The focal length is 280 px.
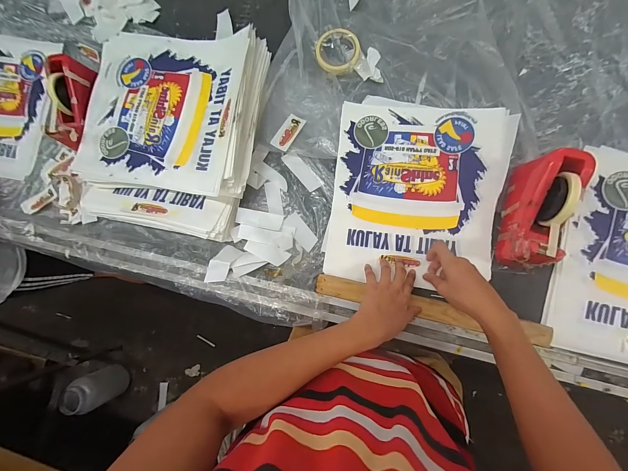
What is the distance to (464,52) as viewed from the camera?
1.829 feet

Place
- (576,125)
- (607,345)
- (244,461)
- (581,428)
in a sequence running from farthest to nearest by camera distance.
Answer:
1. (576,125)
2. (607,345)
3. (581,428)
4. (244,461)

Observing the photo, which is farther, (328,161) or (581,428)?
(328,161)

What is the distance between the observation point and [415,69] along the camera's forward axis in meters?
0.593

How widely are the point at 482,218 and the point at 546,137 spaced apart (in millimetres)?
206

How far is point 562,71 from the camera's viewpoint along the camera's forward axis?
22.31 inches

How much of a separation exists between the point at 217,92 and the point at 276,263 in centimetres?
38.3

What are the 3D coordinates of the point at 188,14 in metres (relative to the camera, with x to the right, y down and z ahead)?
(-0.317, -0.558, 0.695)

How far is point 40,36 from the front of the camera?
70.7 centimetres

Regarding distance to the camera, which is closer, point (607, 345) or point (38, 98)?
point (607, 345)

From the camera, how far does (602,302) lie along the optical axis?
50.5 centimetres

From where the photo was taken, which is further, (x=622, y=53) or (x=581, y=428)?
(x=622, y=53)

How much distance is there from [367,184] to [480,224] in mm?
238

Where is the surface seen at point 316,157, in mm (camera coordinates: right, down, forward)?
(6, -173, 609)

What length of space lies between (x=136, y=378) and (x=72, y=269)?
0.808 m

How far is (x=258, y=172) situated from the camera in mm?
622

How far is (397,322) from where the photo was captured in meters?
0.463

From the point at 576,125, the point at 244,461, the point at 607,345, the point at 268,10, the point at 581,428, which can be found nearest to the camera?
the point at 244,461

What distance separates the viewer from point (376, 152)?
1.953 feet

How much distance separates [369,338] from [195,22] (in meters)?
0.830

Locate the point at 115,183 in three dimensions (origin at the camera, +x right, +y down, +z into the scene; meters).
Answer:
(-0.436, -0.113, 0.605)

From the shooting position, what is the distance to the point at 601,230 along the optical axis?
0.514 meters

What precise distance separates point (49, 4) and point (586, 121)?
4.246ft
